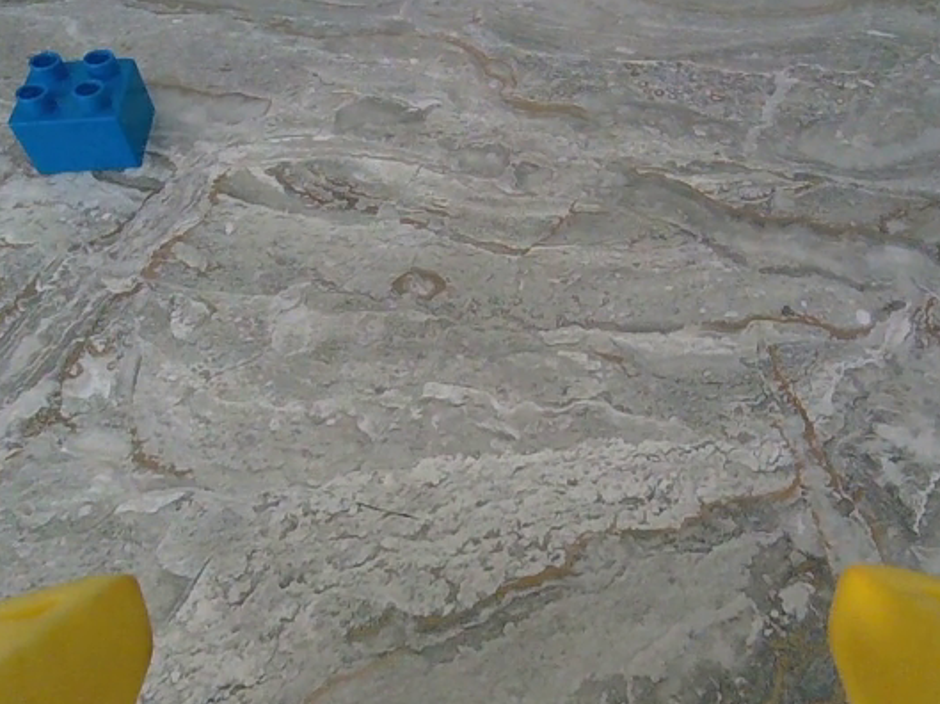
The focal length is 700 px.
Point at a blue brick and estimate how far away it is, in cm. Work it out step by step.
Location: (84, 111)
Edges: (79, 61), (83, 170)
Size in the image = sqrt((83 - 79)**2 + (170 - 61)**2) = 109 px
True size ~ 3.5 cm
Depth = focal length * true size / size in the image = 700 * 3.5 / 109 = 22.5 cm
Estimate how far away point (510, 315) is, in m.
0.190
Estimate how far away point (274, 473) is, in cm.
16.1
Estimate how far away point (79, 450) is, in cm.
16.3
